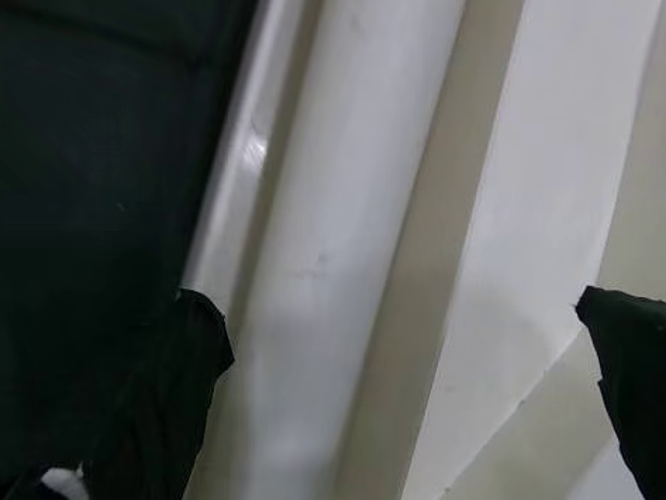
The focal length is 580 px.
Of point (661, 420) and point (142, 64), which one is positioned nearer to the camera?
point (661, 420)

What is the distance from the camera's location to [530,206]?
18.3 cm

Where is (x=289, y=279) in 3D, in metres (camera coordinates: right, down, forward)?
(-0.008, 0.006, 0.112)

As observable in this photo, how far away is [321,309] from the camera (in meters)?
0.11

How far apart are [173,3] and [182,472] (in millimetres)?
92

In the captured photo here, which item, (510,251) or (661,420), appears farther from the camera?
(510,251)

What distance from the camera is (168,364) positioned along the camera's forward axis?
8.1cm

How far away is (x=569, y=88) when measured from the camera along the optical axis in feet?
0.60

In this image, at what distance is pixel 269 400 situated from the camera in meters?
0.11

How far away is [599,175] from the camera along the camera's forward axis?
7.73 inches

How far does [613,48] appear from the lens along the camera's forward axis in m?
0.19

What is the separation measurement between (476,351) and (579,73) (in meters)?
0.10

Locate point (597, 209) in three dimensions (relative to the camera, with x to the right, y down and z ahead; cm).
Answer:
(9.5, -1.5, 19.8)

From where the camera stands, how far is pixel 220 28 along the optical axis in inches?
4.79

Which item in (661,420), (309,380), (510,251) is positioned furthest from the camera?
(510,251)

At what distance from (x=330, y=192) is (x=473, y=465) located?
0.12 meters

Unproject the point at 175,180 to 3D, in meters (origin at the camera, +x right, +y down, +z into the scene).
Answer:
(-0.033, -0.014, 0.122)

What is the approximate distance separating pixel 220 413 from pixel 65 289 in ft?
0.14

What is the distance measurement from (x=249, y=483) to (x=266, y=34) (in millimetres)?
90

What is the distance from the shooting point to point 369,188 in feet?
0.37

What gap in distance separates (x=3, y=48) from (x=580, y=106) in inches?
6.51

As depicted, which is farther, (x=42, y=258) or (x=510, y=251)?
(x=510, y=251)

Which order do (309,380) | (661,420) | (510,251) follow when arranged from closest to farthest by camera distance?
(661,420) → (309,380) → (510,251)
